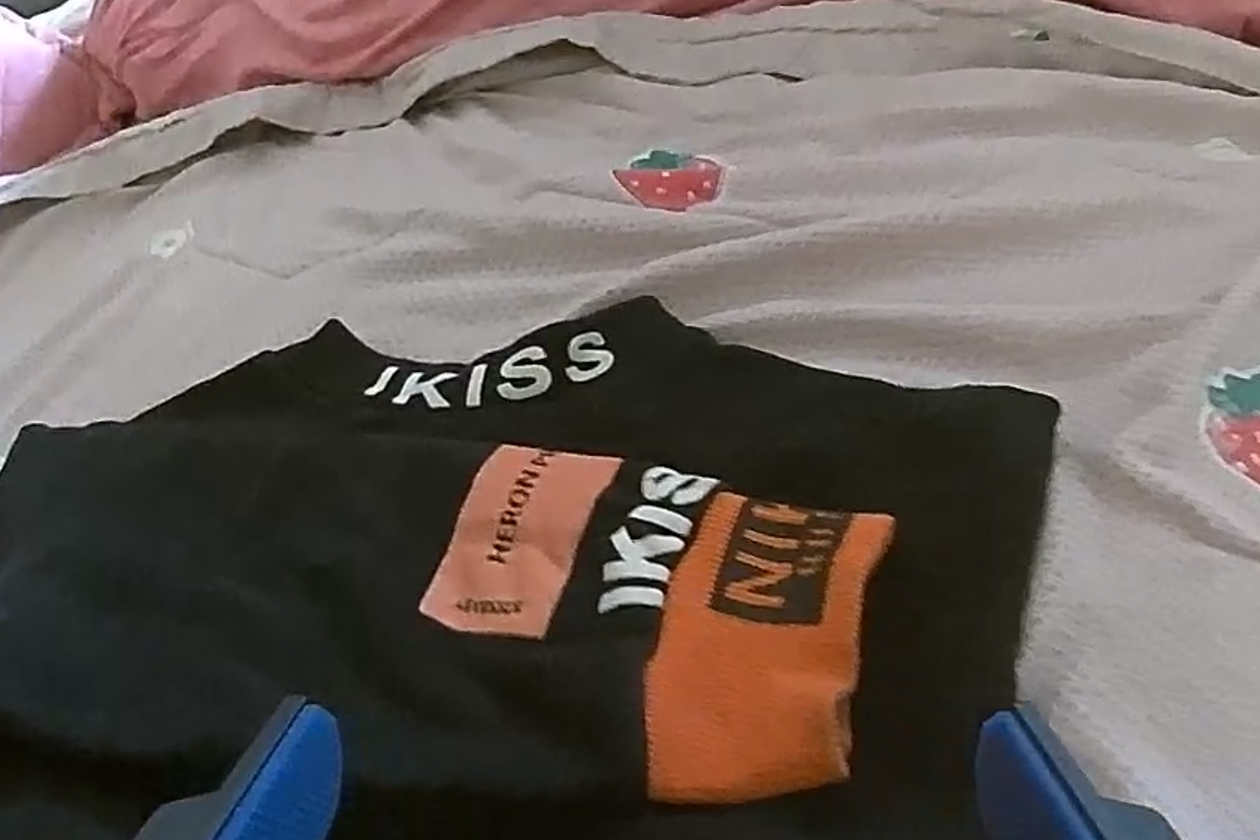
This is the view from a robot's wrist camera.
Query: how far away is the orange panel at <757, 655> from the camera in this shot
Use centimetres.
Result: about 21.8 cm
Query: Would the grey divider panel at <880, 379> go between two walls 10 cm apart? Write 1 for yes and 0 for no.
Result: not found
